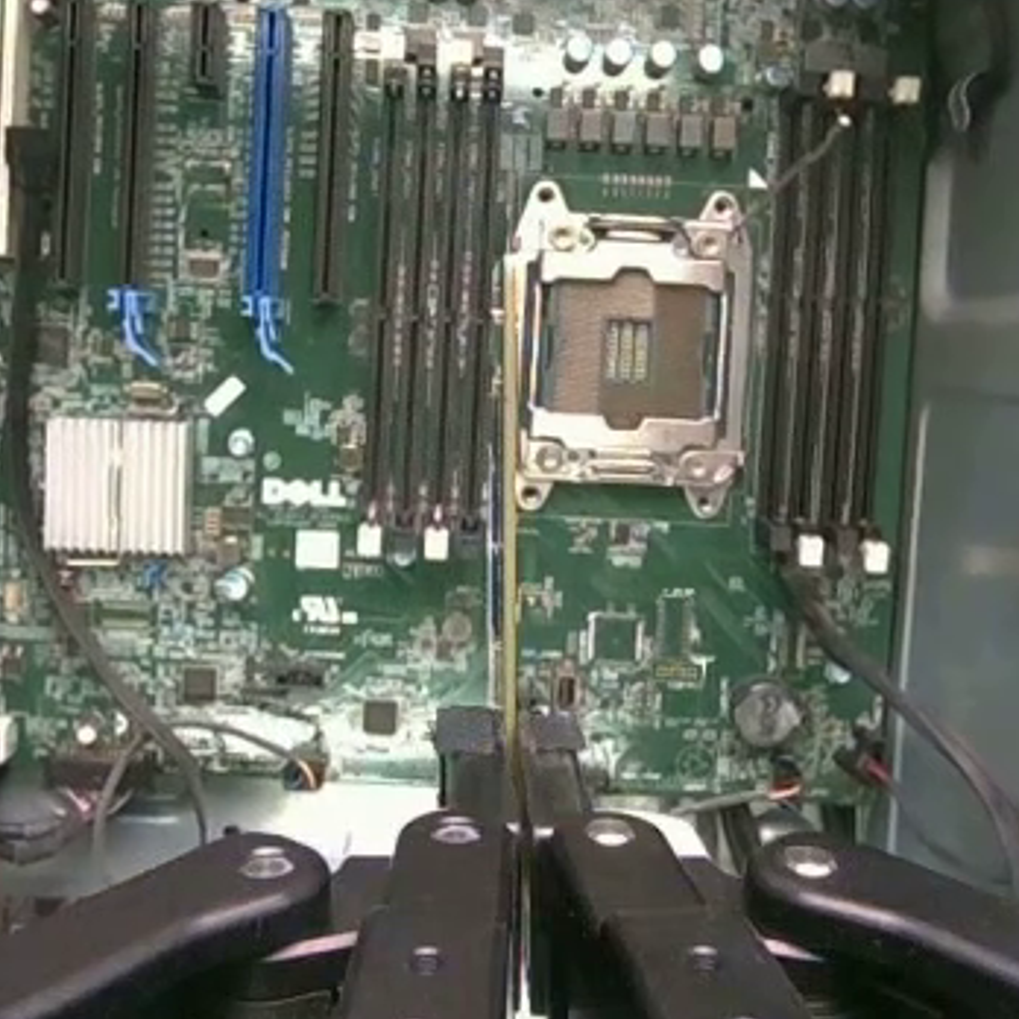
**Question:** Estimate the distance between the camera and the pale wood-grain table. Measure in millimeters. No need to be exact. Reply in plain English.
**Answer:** I can't see the pale wood-grain table here.

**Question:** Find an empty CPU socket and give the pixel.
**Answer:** <628, 346>

